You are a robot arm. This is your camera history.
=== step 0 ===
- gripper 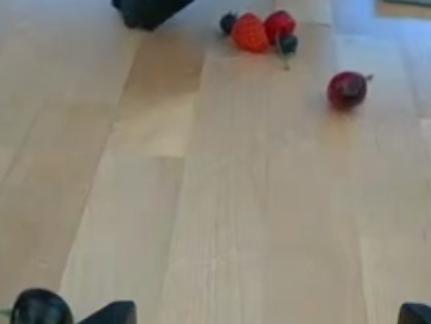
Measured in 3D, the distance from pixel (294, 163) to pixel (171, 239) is 9.0 centimetres.
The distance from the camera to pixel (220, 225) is 30.0 centimetres.
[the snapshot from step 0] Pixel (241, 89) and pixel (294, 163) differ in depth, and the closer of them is pixel (294, 163).
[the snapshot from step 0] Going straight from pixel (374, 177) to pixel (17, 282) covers 19.5 centimetres.
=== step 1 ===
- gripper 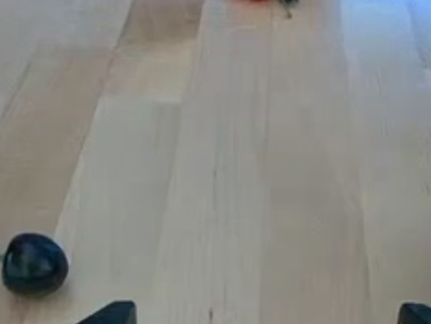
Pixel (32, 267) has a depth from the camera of 22.9 centimetres.
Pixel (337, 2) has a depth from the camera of 42.1 centimetres.
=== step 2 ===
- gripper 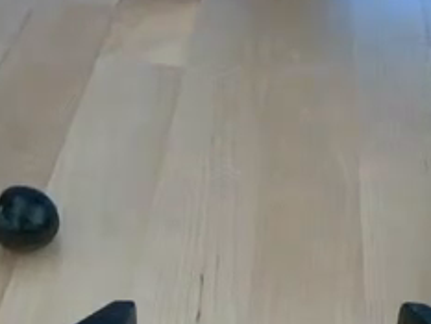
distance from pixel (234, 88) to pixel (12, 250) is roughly 14.4 centimetres
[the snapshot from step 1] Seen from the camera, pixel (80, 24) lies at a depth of 38.5 centimetres.
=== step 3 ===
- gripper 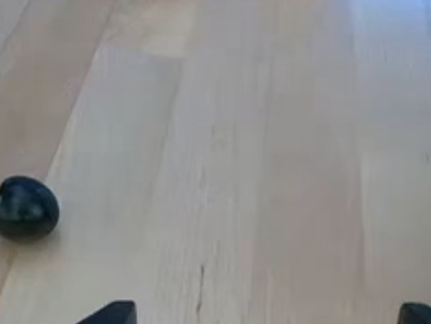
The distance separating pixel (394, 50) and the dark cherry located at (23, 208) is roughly 23.1 centimetres.
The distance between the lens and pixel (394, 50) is 35.2 centimetres.
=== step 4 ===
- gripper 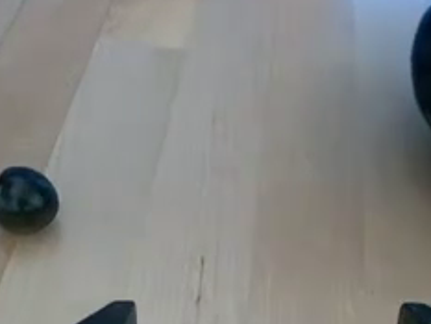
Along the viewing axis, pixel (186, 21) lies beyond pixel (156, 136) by 6.2 centimetres.
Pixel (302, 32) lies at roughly 34.7 centimetres from the camera.
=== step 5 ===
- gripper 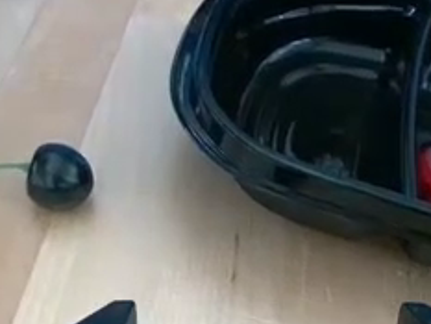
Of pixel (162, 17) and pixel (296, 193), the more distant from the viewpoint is pixel (162, 17).
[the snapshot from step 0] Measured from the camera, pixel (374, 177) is 33.3 centimetres away.
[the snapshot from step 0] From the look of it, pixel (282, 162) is 34.0 centimetres from the camera.
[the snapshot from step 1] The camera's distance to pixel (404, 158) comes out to 31.1 centimetres.
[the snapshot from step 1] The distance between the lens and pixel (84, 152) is 30.1 centimetres.
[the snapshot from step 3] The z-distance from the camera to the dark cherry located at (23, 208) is 22.5 centimetres.
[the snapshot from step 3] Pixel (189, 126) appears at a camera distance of 29.0 centimetres.
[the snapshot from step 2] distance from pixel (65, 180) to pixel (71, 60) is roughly 8.5 centimetres
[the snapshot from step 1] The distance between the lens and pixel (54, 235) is 26.2 centimetres.
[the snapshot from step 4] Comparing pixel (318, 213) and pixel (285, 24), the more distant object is pixel (285, 24).
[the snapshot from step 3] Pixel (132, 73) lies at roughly 31.3 centimetres from the camera.
